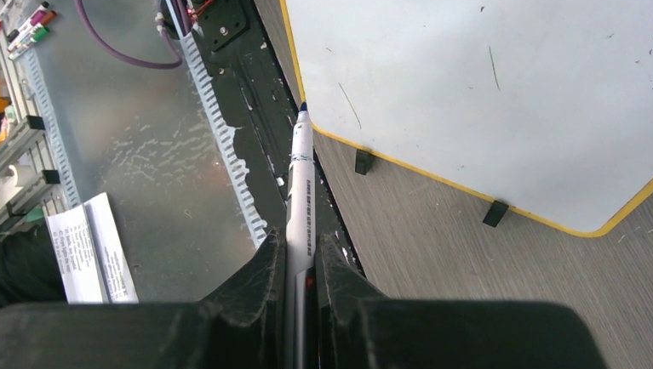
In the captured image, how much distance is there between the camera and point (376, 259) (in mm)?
425

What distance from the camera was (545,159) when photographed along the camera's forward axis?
11.17 inches

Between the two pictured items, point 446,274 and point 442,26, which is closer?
point 442,26

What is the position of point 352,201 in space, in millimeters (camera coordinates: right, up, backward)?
(31, -21, -436)

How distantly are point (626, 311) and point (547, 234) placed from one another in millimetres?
88

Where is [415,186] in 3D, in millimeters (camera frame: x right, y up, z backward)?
(97, -3, -405)

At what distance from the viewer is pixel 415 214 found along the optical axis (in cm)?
40.6

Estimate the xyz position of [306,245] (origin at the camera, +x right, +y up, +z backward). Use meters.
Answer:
(-0.006, -0.020, -0.119)

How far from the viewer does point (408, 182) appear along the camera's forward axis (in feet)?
1.341

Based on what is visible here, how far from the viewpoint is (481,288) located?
379mm

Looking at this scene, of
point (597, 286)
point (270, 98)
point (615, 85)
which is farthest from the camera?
point (270, 98)

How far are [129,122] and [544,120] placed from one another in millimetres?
580

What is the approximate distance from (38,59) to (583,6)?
875 mm

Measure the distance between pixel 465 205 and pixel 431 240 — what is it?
0.051 m

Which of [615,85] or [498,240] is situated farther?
[498,240]

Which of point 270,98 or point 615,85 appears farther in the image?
point 270,98

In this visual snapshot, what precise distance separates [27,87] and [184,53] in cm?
43.3

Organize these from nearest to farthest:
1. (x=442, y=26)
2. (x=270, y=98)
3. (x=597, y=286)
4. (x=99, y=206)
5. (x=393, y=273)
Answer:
(x=442, y=26) → (x=597, y=286) → (x=393, y=273) → (x=270, y=98) → (x=99, y=206)

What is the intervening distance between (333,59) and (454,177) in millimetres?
159

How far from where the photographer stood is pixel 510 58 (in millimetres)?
239

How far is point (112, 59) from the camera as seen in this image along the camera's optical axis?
0.606 meters

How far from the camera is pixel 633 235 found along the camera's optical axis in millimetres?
328

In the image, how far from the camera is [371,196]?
1.400 ft
